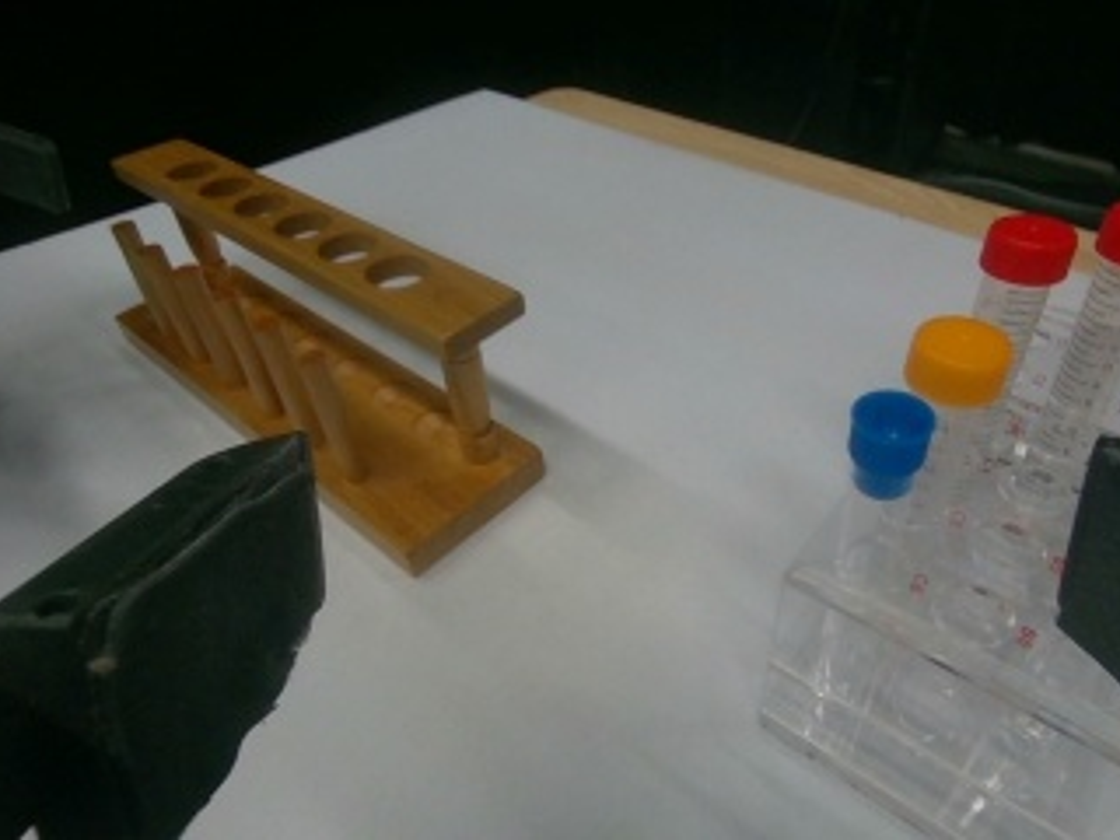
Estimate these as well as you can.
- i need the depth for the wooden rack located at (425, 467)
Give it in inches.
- 11.5in
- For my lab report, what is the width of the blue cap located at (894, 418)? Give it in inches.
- 0.5in
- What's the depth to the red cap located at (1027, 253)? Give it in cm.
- 18.5cm
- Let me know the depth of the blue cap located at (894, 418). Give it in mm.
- 153mm
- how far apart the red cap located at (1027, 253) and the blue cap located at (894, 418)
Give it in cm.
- 6.9cm
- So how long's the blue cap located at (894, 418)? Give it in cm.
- 2.2cm
